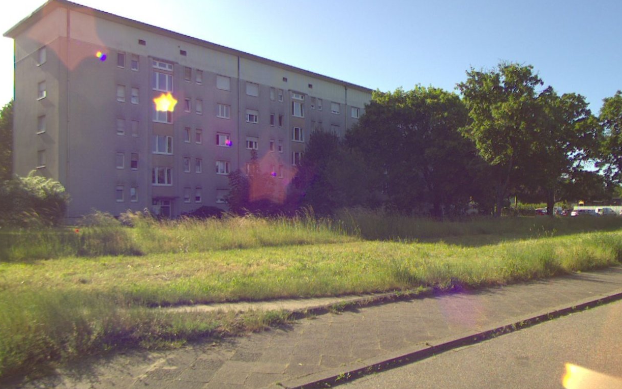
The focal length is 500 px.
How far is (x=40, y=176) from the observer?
123 feet

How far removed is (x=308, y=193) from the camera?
1496 inches

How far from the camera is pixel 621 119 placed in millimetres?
59753

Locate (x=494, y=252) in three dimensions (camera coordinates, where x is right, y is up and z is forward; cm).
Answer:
(471, -144, 1286)

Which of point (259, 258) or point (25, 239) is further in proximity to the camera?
point (25, 239)

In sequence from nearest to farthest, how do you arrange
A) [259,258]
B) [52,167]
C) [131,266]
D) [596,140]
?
[131,266] → [259,258] → [52,167] → [596,140]

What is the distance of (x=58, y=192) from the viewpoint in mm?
34291

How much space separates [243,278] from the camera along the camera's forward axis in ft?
27.5

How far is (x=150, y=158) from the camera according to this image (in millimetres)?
43241

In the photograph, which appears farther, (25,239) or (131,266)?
(25,239)

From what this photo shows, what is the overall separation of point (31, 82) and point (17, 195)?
1292cm

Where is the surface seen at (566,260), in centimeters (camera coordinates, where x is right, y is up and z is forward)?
(600, -150, 1170)

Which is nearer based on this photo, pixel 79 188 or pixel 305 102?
pixel 79 188

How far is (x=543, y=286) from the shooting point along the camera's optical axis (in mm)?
9288

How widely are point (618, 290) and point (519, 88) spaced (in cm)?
3211

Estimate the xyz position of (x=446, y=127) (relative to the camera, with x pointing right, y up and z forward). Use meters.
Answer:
(13.18, 6.23, 48.92)

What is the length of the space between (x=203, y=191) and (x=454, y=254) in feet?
122

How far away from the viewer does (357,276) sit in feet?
29.6

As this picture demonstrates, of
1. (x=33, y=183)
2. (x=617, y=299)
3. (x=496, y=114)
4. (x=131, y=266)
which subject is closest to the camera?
(x=617, y=299)

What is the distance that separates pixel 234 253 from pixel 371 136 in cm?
3902

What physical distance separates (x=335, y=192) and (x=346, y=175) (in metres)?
4.72

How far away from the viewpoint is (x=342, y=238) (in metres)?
17.9

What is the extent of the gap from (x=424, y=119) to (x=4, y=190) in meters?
35.0
